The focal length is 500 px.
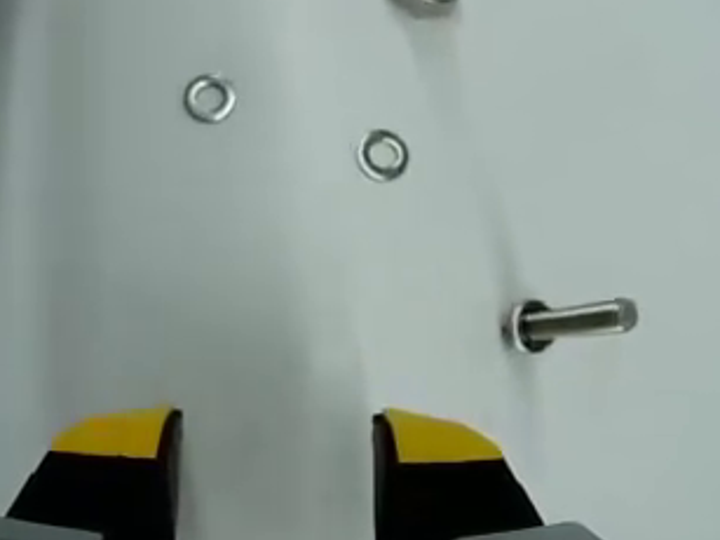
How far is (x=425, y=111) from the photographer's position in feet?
0.609

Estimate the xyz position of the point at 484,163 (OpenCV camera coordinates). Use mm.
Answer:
(49, -40, 187)

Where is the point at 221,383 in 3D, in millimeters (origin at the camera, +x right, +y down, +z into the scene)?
(-44, 38, 156)

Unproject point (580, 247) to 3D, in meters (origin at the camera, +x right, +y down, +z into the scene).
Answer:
(0.091, -0.006, 0.192)

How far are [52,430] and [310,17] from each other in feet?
0.609

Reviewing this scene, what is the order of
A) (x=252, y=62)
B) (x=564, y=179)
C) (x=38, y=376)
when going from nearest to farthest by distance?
(x=38, y=376) → (x=252, y=62) → (x=564, y=179)

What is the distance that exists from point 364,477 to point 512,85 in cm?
16.4

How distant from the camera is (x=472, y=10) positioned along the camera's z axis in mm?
200

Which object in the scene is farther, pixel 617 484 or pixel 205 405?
pixel 617 484

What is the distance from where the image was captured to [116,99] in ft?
0.529

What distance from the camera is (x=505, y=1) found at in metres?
0.205

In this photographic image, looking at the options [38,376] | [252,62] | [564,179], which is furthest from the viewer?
[564,179]

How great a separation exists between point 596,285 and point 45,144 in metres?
0.224

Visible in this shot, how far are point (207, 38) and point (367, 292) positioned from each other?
0.114 metres

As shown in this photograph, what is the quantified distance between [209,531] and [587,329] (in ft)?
0.442

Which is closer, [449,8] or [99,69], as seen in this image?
[99,69]

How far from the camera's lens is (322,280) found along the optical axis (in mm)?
168

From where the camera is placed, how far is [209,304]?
0.521 feet

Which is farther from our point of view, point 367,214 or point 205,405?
point 367,214

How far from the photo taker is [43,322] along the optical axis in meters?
0.145

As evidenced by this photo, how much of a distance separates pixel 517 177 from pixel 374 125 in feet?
0.200

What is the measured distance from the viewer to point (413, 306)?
0.568 ft

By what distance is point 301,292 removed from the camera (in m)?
0.166
